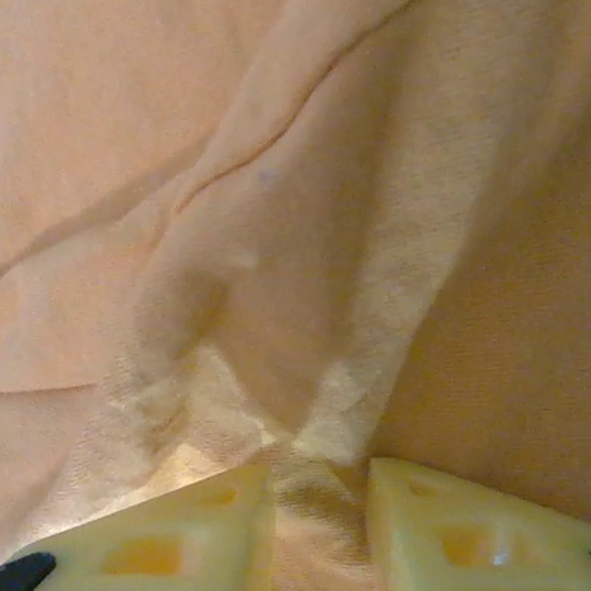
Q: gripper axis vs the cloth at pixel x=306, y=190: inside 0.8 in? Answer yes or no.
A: No.
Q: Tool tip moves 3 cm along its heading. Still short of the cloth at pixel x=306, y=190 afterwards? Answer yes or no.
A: No.
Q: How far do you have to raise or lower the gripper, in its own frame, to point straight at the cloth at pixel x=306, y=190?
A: Up: 1.8 in.
